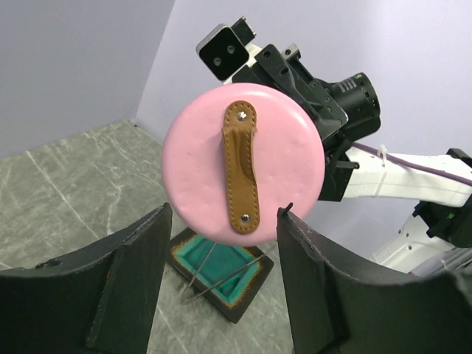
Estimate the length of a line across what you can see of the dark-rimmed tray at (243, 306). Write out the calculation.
Physical size ≈ 20.6 cm
Edges: (181, 233), (255, 294)
Size in the image = √((255 - 181)² + (294 - 233)²) = 96 px
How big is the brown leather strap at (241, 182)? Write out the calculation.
Physical size ≈ 7.9 cm
Edges: (238, 101), (243, 233)
Size in the image = √((243 - 238)² + (233 - 101)²) = 132 px
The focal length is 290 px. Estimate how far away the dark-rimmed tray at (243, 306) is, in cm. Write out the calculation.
Depth = focal length · physical size / size in the image = 290 · 20.6 / 96 = 62.2 cm
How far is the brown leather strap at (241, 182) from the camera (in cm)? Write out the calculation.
Depth = focal length · physical size / size in the image = 290 · 7.9 / 132 = 17.4 cm
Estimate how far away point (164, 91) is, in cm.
88.5
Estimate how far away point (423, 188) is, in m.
0.401
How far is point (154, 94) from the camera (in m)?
0.901
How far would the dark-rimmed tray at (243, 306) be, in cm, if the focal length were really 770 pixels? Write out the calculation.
Depth = focal length · physical size / size in the image = 770 · 20.6 / 96 = 165.2 cm
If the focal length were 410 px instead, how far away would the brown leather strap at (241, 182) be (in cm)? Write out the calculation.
Depth = focal length · physical size / size in the image = 410 · 7.9 / 132 = 24.5 cm
